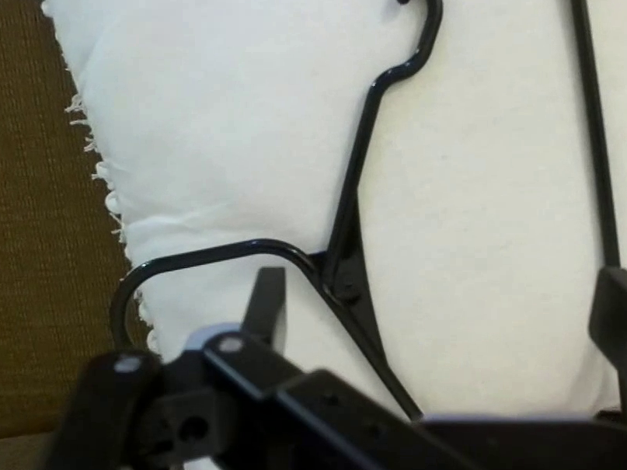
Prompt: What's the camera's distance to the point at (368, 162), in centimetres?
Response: Looks like 25 centimetres.

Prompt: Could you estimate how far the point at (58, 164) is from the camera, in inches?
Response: It's 18 inches away.

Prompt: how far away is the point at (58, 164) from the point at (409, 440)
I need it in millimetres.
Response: roughly 452 millimetres

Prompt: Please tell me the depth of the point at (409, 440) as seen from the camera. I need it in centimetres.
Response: Roughly 8 centimetres.

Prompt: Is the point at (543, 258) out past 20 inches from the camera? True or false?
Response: false

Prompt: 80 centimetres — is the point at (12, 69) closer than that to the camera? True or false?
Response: true

